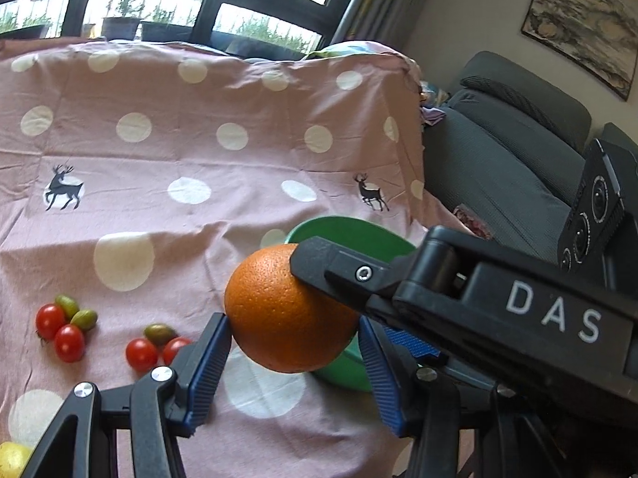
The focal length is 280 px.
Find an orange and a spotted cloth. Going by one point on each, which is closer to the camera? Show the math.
Orange: pixel (287, 325), depth ≈ 9.9 cm
Spotted cloth: pixel (117, 178), depth ≈ 35.4 cm
Compare the depths: 9.9 < 35.4
Closer: orange
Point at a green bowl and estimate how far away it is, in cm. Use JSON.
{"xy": [373, 240], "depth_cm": 34.6}
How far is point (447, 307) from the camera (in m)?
0.040
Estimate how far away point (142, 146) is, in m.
0.412
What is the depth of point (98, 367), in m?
0.176
